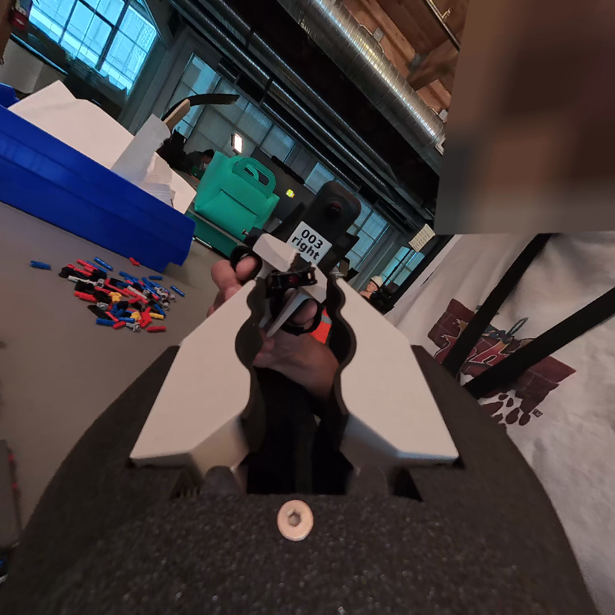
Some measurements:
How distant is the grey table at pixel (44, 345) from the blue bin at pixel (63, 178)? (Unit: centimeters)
The distance is about 26 cm.
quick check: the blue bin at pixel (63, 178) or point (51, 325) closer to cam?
Point (51, 325) is the nearer one.
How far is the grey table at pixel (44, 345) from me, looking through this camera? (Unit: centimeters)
Maybe 21 cm.
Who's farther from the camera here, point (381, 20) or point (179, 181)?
Point (381, 20) lies farther out.
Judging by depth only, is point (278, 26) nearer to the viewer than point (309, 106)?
yes
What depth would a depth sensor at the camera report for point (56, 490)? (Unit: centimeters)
5 cm, roughly.
